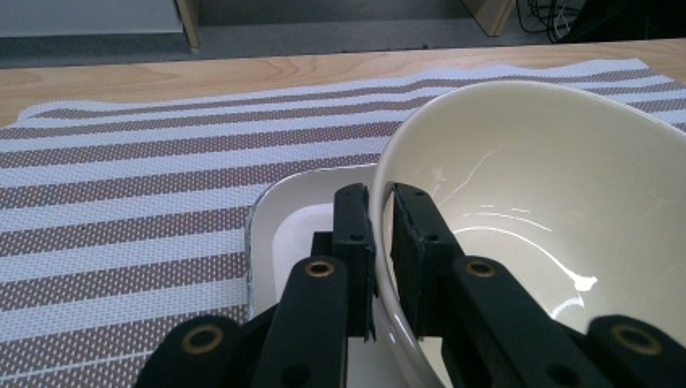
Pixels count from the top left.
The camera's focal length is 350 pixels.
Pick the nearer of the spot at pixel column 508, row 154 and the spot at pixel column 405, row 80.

spot at pixel column 508, row 154

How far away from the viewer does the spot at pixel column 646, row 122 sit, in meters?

0.099

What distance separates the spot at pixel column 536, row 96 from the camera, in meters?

0.109

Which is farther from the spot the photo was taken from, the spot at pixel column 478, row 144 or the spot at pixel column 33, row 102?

spot at pixel column 33, row 102

